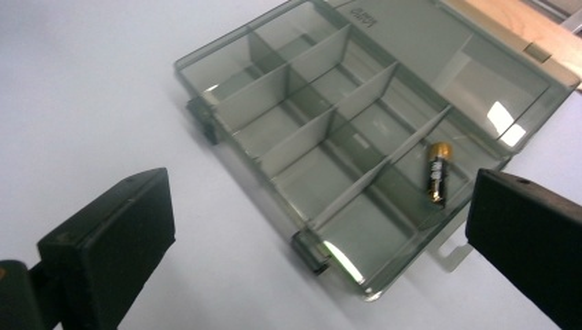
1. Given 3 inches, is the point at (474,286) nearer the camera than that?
no
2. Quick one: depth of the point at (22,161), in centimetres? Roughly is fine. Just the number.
22
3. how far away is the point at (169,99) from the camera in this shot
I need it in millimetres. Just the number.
245
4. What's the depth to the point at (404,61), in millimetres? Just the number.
267
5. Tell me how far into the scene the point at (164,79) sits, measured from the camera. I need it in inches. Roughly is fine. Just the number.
10
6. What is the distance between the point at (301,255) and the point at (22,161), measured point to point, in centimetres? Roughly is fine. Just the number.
21
